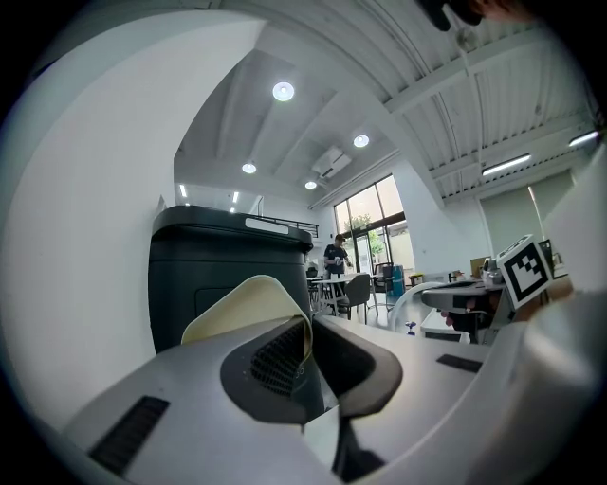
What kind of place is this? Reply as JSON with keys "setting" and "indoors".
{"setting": "open workspace with a high white ceiling", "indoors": true}
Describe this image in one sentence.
A fisheye view over a gray gripper with black jaws shows a dark lidded container, a cream-colored piece at the jaws, and a bright room where a person stands near tables by a tall window.
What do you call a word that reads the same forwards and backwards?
A palindrome
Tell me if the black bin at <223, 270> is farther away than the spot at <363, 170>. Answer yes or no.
No.
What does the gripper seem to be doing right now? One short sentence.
It seems to be holding a thin cream-colored piece between its jaws.
